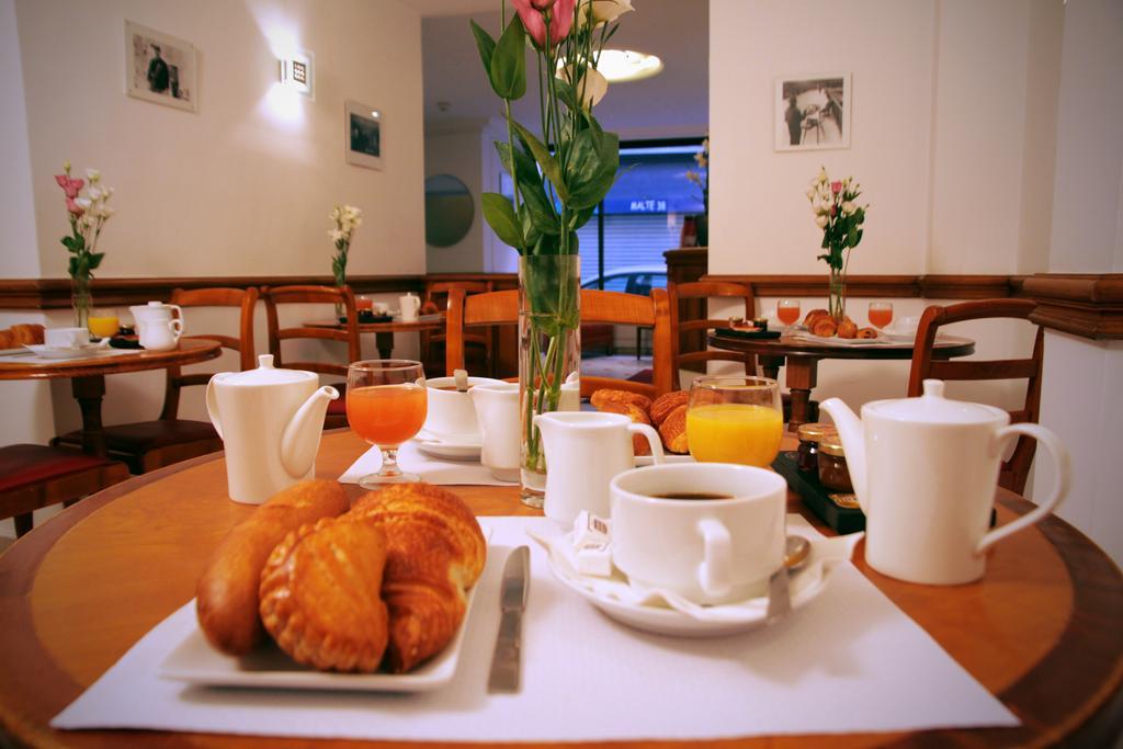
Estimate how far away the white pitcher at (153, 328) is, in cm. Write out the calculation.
Endpoints: (134, 325), (184, 325)
True size: about 15.9 cm
Size in pixels = 184 - 134 = 50 px
Focal length: about 720 px
Distance from the camera = focal length * true size / size in pixels = 720 * 15.9 / 50 = 229.0 cm
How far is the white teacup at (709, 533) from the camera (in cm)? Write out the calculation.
Endpoints: (610, 533), (787, 533)
True size: about 11.8 cm
Size in pixels = 787 - 610 = 177 px
Distance from the camera = focal length * true size / size in pixels = 720 * 11.8 / 177 = 48.0 cm
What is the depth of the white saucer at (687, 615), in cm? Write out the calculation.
Endpoints: (532, 539), (860, 539)
True size: about 22.1 cm
Size in pixels = 860 - 532 = 328 px
Distance from the camera = focal length * true size / size in pixels = 720 * 22.1 / 328 = 48.5 cm
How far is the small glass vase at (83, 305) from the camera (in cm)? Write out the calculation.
Endpoints: (81, 277), (82, 327)
True size: about 16.5 cm
Size in pixels = sqrt((82 - 81)^2 + (327 - 277)^2) = 50 px
Distance from the camera = focal length * true size / size in pixels = 720 * 16.5 / 50 = 237.6 cm
